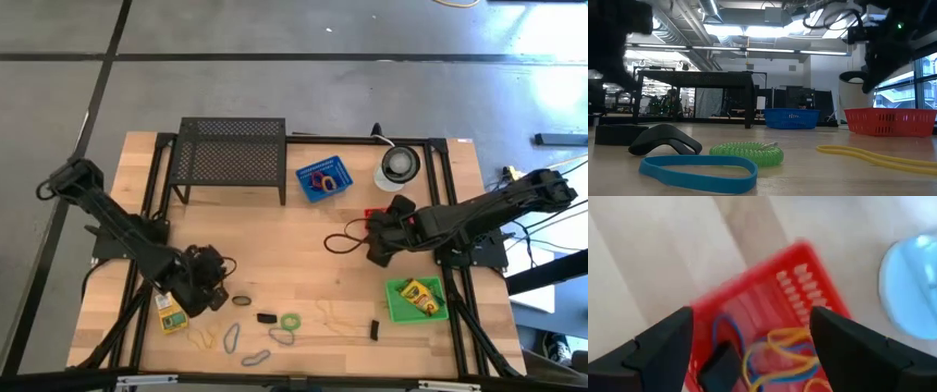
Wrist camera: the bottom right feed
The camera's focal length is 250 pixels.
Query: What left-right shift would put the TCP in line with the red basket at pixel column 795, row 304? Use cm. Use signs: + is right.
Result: 4.2
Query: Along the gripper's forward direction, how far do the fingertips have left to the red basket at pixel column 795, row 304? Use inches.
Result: 3.6
